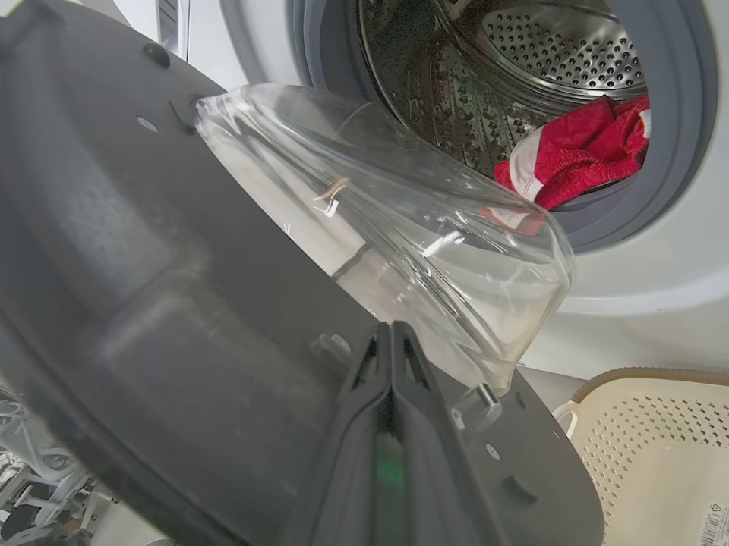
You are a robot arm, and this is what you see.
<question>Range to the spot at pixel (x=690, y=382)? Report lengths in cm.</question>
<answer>Looks like 35.6cm.</answer>
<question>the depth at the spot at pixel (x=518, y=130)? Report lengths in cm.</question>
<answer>56.5cm or so.</answer>
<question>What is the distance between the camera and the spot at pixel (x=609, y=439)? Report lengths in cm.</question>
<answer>Its depth is about 43.7cm.</answer>
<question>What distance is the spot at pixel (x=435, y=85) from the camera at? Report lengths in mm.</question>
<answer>I'd estimate 561mm.</answer>
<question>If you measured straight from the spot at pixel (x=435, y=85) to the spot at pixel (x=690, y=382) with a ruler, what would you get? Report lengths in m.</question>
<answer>Estimated: 0.501m.</answer>
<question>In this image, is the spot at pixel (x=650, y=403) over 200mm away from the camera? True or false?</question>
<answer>True.</answer>
